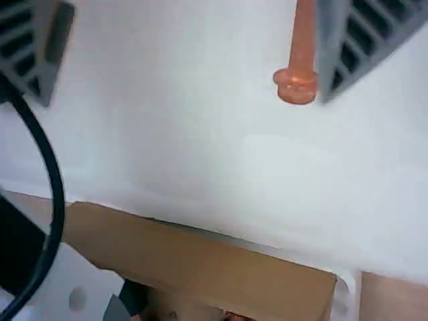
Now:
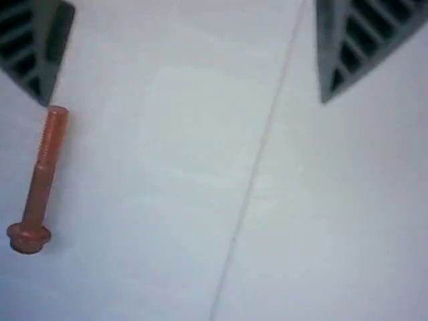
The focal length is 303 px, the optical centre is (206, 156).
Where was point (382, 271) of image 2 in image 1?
out of view
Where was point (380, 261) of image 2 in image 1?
out of view
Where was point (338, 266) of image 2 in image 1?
out of view
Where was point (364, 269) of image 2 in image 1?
out of view
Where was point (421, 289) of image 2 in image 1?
out of view
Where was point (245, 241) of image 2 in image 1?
out of view
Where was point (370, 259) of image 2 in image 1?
out of view
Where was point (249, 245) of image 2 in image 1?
out of view
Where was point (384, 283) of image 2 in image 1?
out of view
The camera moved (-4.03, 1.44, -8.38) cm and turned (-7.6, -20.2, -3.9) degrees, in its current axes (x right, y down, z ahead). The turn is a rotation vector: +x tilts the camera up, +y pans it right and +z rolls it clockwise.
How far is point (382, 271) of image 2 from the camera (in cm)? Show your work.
Match in image 1: out of view, so can't triangulate
Depth by eye ≈ 29.3 cm
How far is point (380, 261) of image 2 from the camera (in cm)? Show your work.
Match in image 1: out of view, so can't triangulate
Depth by eye ≈ 29.6 cm
